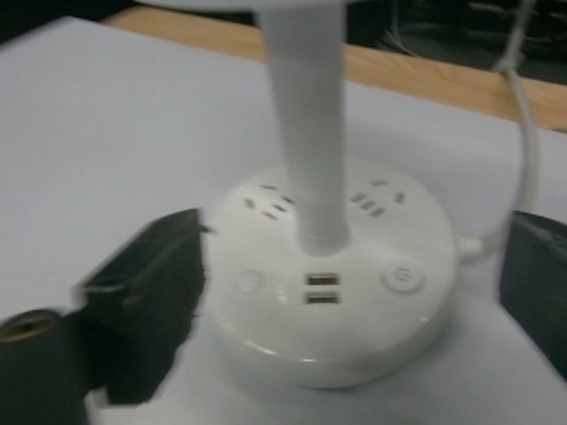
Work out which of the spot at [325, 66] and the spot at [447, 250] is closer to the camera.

the spot at [325, 66]

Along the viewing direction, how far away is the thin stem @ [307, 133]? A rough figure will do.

122 millimetres

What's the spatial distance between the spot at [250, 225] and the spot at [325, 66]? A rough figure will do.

92 millimetres

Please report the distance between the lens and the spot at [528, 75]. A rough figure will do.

1393 millimetres

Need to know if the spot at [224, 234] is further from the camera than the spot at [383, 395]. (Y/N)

Y

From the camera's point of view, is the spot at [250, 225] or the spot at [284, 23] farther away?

the spot at [250, 225]

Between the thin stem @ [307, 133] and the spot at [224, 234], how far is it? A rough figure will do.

77 millimetres

